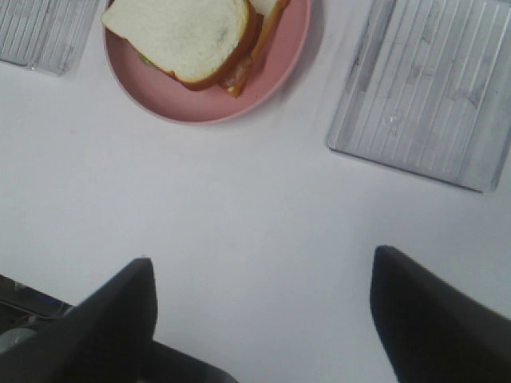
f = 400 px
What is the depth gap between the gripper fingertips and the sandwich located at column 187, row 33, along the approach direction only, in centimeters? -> About 27 cm along the axis.
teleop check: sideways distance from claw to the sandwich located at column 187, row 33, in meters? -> 0.05 m left, approximately.
